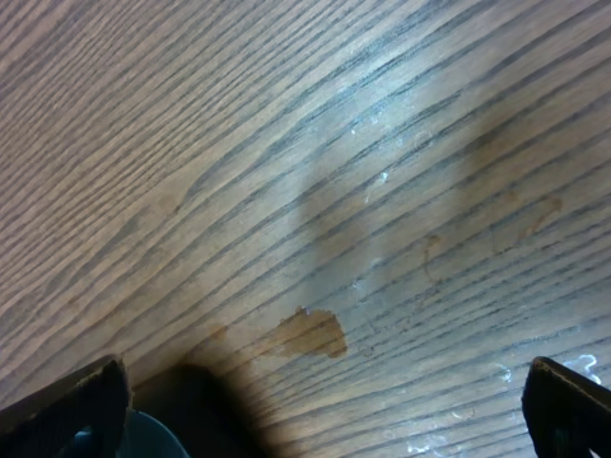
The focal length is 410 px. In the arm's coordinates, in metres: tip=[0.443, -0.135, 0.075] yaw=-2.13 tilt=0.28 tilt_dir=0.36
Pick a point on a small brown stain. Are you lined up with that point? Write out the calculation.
Small brown stain: pixel (311, 333)
Where the gripper would land: (370, 262)
Gap right in the picture ≈ -0.025 m
Gap up in the picture ≈ -0.037 m
Picture right, in the arm's axes = (cos(yaw), sin(yaw)) = (cos(-2.13), sin(-2.13)) = (-0.531, -0.848)
Picture up, in the arm's axes = (-sin(yaw), cos(yaw)) = (0.848, -0.531)
Move = gap right · picture right + gap up · picture up = -0.025 · (-0.531, -0.848) + (-0.037) · (0.848, -0.531) = (-0.018, 0.041) m
Target = tip + move = (0.443, -0.135) + (-0.018, 0.041) = (0.425, -0.094) m
Distance to move = √((-0.018)² + 0.041²) = 0.045 m
Lined up (within 0.02 m)? 0.045 ≥ 0.02, so no
